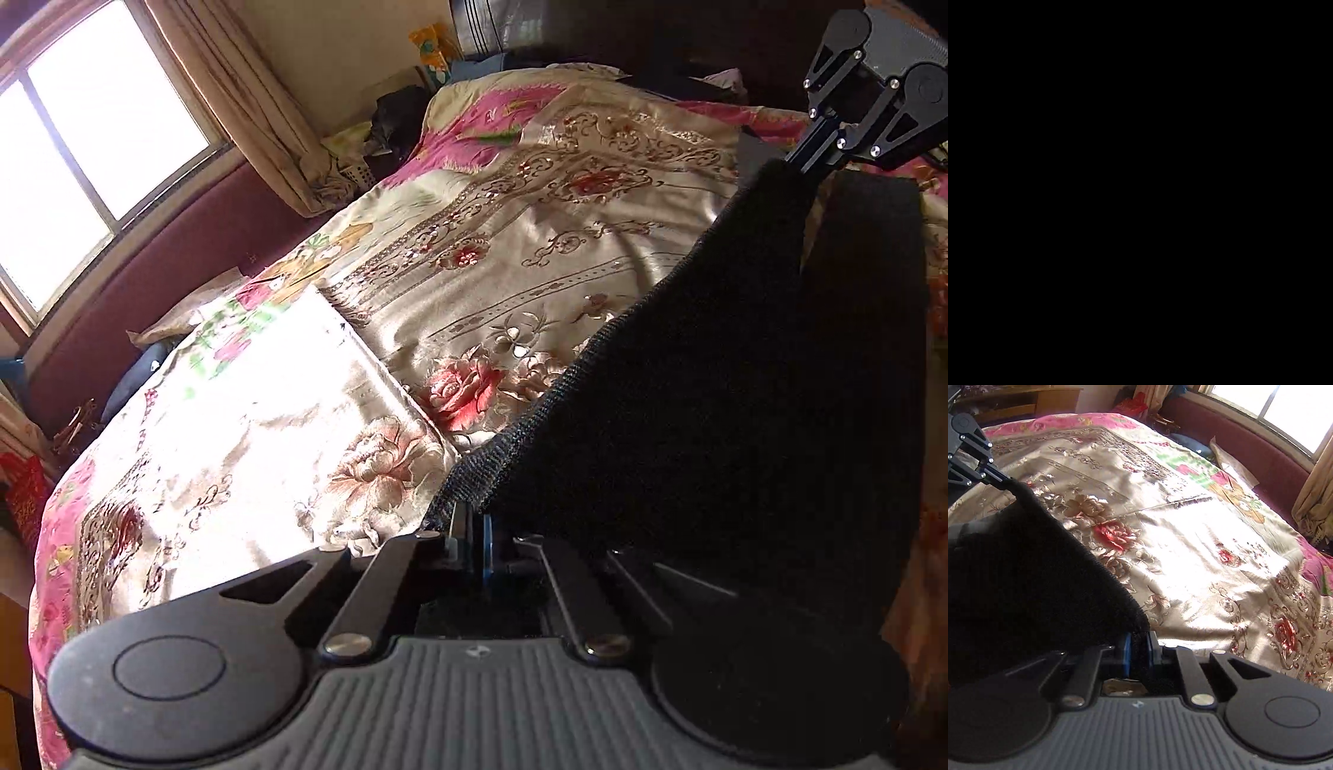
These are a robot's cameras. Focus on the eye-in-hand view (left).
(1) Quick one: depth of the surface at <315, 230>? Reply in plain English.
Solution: About 1.723 m.
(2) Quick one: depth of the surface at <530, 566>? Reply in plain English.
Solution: About 0.101 m.
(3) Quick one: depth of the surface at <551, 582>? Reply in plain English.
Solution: About 0.084 m.
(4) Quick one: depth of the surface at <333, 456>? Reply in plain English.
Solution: About 0.443 m.
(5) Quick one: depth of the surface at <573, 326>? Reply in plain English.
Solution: About 0.440 m.
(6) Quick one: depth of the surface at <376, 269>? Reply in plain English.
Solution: About 0.712 m.
